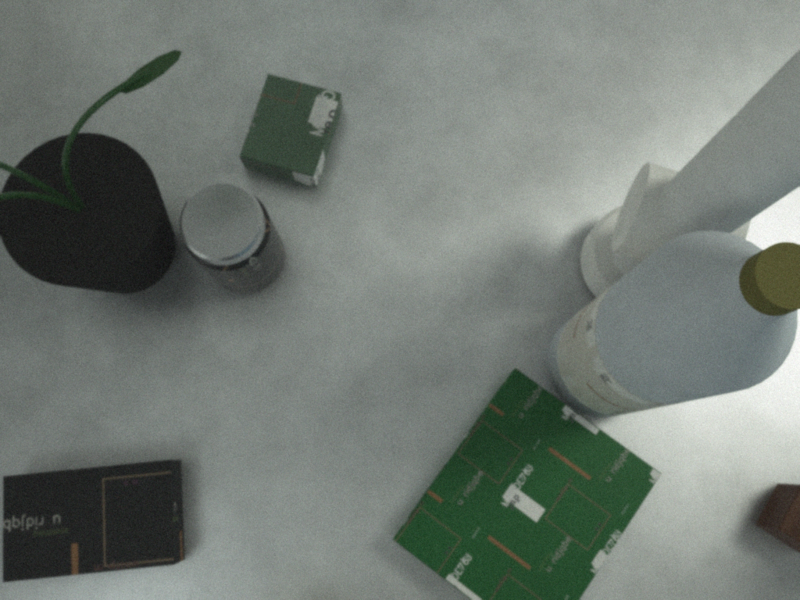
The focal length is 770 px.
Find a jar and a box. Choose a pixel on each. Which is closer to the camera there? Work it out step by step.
Jar: at (232, 237), depth ≈ 54.7 cm
Box: at (291, 130), depth ≈ 64.7 cm
Depths: 54.7 < 64.7
Closer: jar
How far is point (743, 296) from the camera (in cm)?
34.6
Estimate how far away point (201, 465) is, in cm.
61.7
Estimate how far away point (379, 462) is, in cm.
61.9
